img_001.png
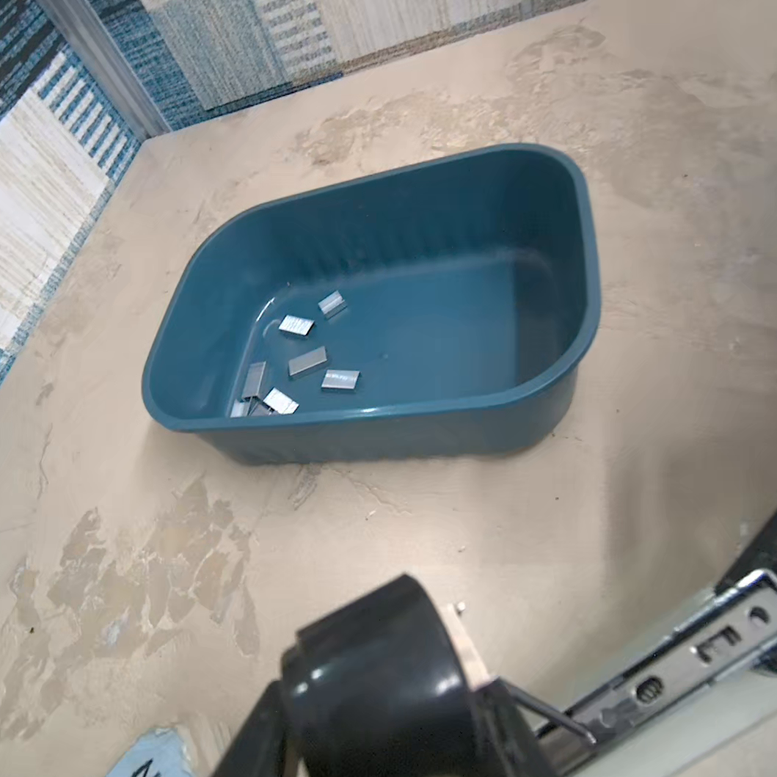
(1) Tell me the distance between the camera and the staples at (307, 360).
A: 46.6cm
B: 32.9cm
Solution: B
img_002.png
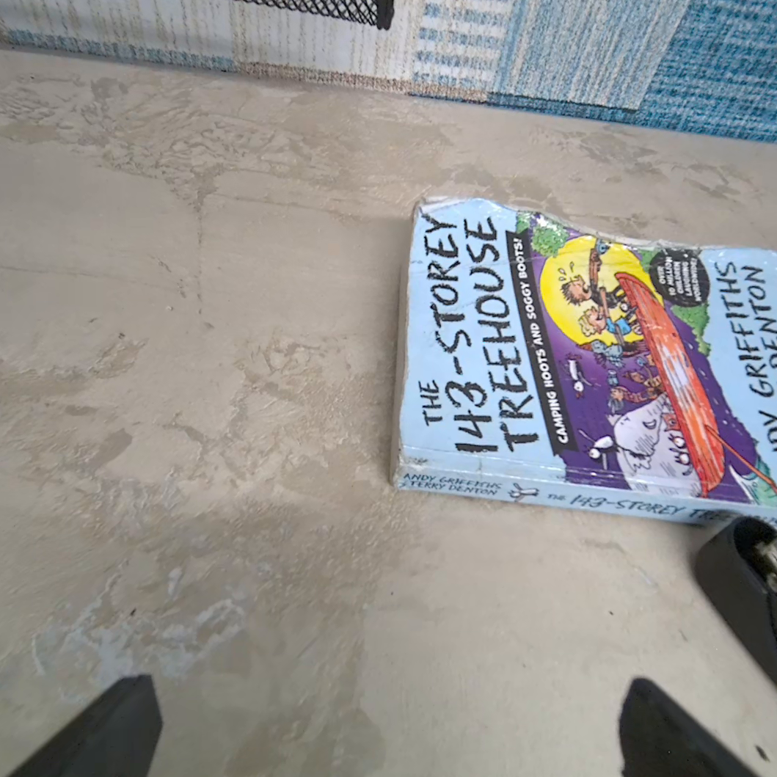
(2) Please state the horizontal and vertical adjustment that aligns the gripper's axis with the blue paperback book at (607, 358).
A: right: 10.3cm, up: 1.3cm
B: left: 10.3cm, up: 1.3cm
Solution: A
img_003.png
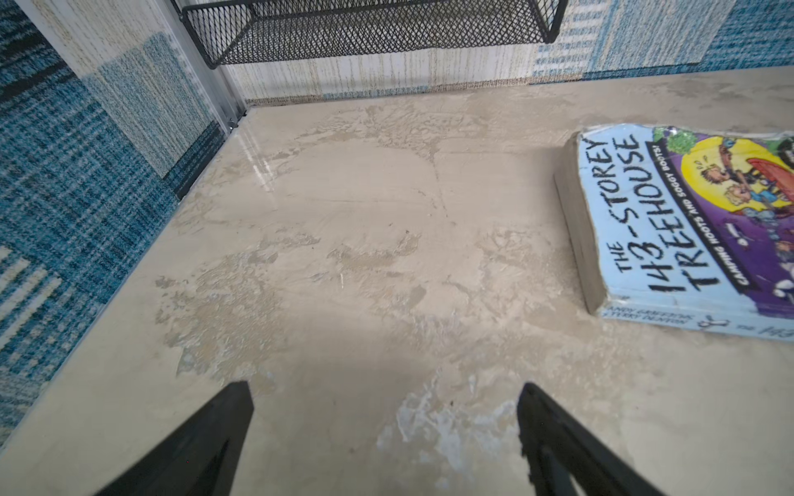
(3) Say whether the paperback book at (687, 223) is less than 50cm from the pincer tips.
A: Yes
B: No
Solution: A
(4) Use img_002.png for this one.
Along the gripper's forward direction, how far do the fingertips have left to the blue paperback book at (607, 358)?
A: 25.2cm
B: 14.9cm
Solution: B
